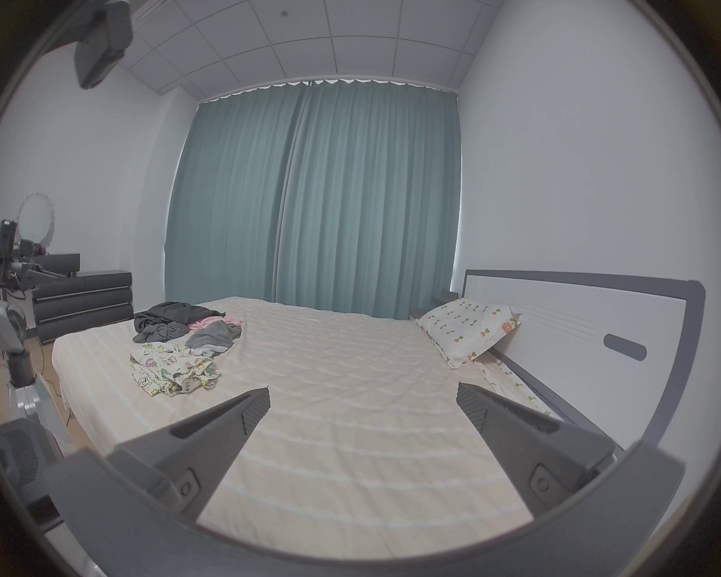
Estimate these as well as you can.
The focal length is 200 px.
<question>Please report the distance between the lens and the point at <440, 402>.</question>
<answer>52 cm</answer>
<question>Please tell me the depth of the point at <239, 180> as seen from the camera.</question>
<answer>176 cm</answer>
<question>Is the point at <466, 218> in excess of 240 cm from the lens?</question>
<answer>no</answer>
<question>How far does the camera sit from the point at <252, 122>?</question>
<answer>168 cm</answer>
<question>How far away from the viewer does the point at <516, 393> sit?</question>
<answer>56 cm</answer>
